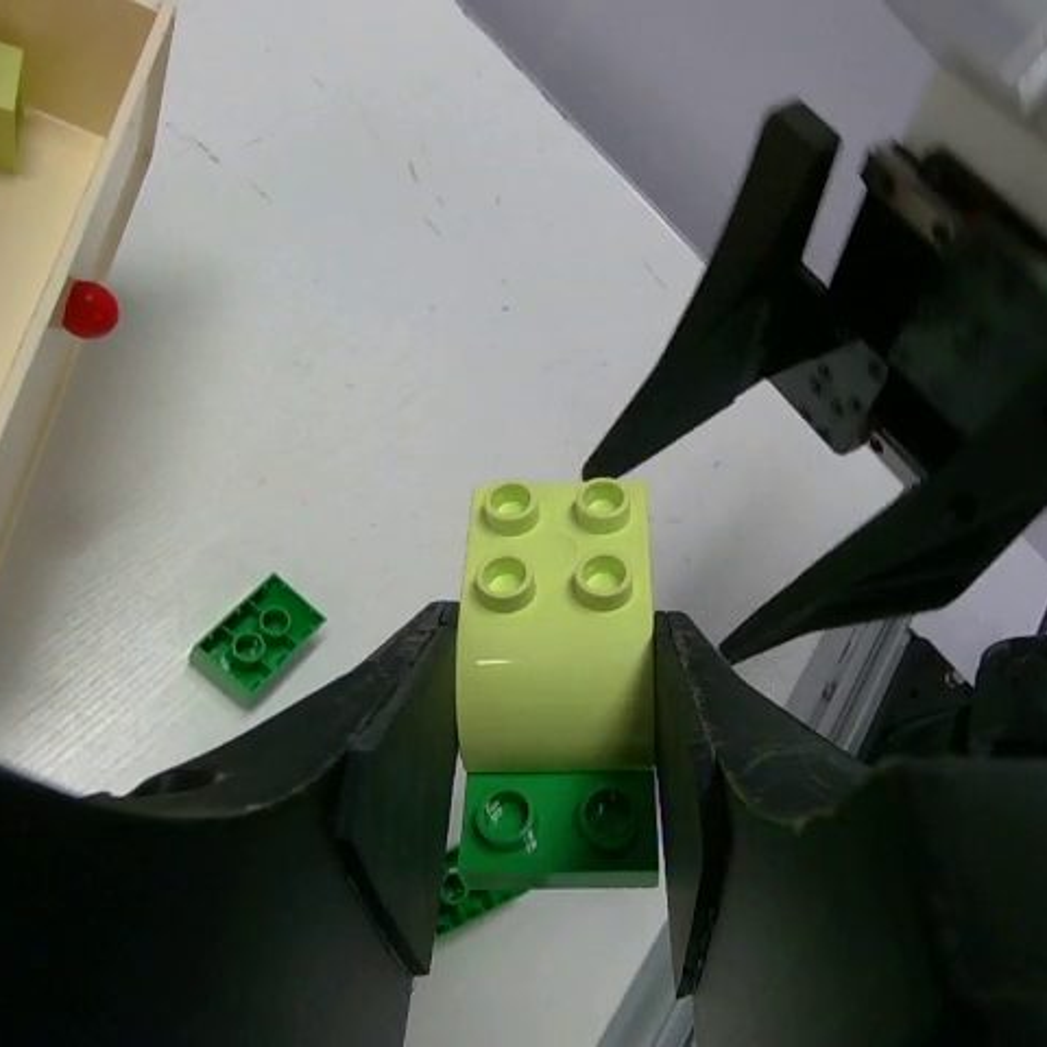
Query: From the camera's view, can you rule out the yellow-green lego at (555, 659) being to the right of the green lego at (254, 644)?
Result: No
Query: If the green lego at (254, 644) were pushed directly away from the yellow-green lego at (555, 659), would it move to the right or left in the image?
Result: Left
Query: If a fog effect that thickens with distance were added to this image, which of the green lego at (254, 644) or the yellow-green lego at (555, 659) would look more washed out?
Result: The green lego
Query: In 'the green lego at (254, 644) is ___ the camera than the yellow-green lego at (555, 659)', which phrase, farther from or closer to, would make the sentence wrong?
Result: Closer to
